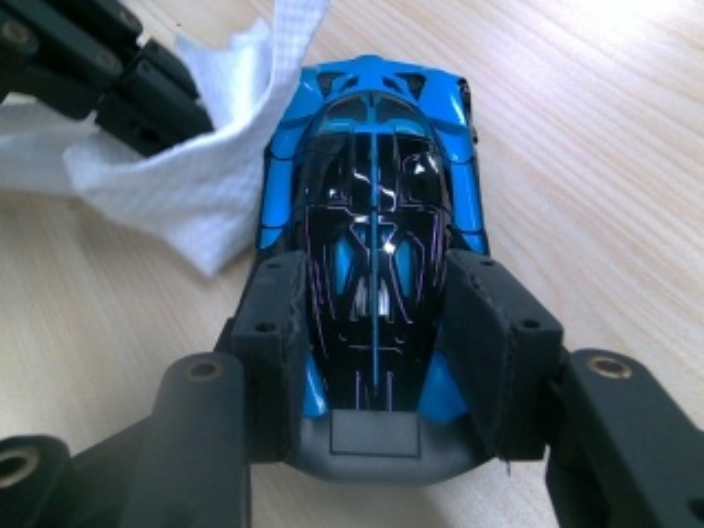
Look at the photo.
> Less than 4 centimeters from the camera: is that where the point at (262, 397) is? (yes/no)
no
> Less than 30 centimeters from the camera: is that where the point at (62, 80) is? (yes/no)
yes
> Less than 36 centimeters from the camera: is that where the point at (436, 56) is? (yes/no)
yes
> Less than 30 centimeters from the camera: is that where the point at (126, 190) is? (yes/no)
yes
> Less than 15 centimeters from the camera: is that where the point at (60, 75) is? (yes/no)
yes
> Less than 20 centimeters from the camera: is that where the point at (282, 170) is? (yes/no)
yes
